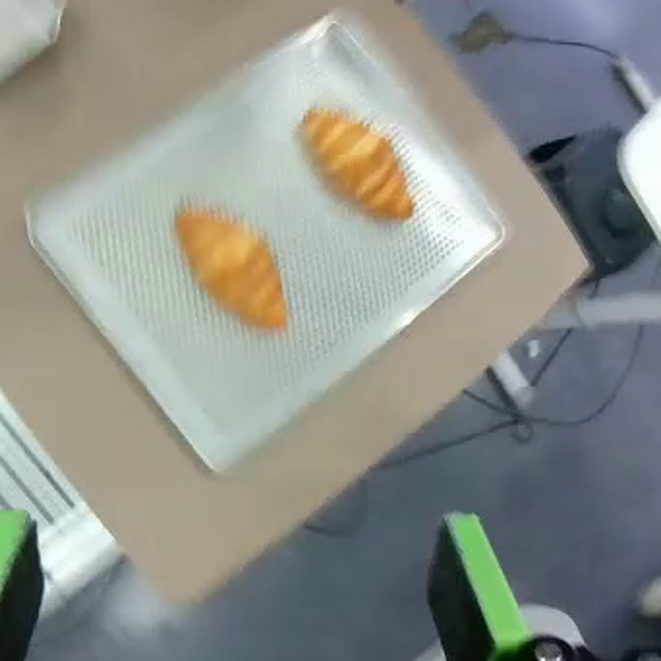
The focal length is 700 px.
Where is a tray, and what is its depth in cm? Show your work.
Pixel: (229, 381)
Endpoints: (181, 114), (367, 354)
Apparent span = sqrt((367 - 181)^2 + (354 - 114)^2) = 304 px
Actual span ≈ 30.0 cm
Distance = focal length * actual span / apparent span = 700 * 30.0 / 304 = 69.1 cm
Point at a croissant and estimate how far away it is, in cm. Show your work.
Pixel: (358, 159)
Endpoints: (302, 128), (410, 195)
Apparent span = sqrt((410 - 302)^2 + (195 - 128)^2) = 127 px
Actual span ≈ 12.6 cm
Distance = focal length * actual span / apparent span = 700 * 12.6 / 127 = 69.4 cm
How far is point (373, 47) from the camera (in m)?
0.70
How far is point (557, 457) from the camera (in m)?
1.74
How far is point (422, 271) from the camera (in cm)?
70.7
